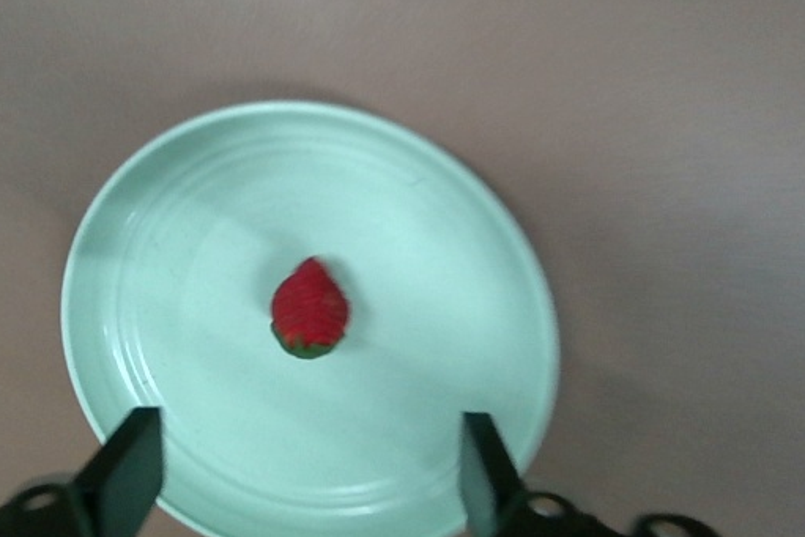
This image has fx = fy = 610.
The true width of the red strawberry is 1.2 inches.
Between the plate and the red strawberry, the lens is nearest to the red strawberry.
